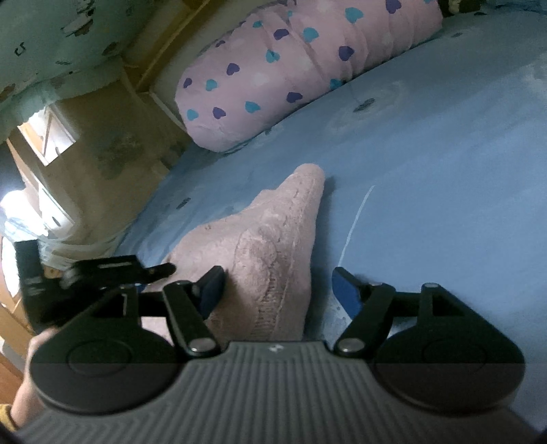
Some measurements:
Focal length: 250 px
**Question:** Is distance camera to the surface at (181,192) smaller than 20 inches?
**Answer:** Nope.

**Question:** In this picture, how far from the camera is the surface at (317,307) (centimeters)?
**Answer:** 15.4 centimeters.

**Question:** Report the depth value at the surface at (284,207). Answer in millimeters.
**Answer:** 190 millimeters.

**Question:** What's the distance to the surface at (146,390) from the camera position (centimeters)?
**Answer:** 3.7 centimeters.

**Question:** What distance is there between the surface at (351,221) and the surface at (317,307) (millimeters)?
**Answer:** 82 millimeters.

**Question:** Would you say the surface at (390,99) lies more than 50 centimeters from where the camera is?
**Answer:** Nope.

